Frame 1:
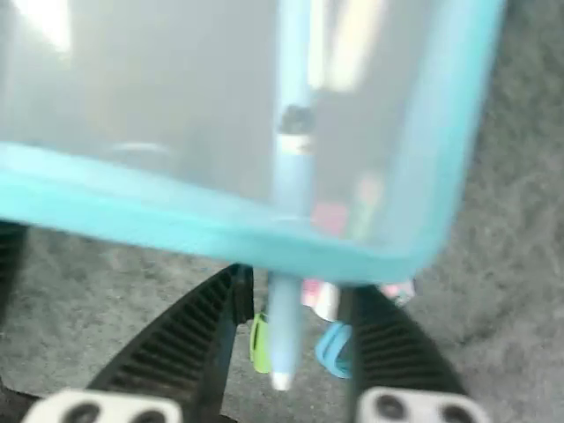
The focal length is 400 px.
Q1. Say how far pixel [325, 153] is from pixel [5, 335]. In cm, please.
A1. Roughly 22.5cm

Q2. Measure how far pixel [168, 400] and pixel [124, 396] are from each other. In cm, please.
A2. Roughly 0.8cm

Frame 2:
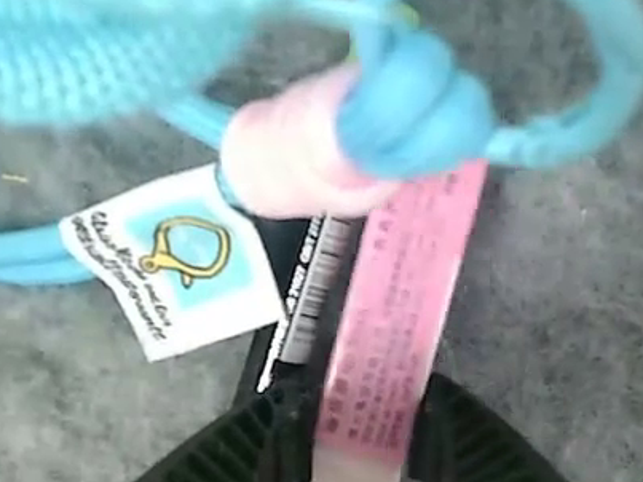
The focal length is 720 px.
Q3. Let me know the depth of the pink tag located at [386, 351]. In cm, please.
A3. Roughly 11.3cm

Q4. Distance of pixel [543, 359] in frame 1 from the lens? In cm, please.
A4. Roughly 24.6cm

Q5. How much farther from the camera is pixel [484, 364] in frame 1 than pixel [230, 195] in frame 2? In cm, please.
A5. 13.0cm

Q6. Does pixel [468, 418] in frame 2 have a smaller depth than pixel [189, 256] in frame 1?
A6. Yes

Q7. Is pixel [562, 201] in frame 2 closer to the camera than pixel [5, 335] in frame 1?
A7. Yes

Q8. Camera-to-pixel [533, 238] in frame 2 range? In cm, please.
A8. Roughly 12.6cm

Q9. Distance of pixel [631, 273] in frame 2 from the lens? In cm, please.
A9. Roughly 12.5cm

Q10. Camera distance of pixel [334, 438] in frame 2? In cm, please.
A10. Roughly 11.5cm

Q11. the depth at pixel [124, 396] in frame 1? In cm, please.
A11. Roughly 7.3cm

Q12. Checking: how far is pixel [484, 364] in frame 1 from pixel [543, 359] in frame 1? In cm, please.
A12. Roughly 3.6cm

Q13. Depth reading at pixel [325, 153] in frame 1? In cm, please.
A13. Roughly 17.3cm

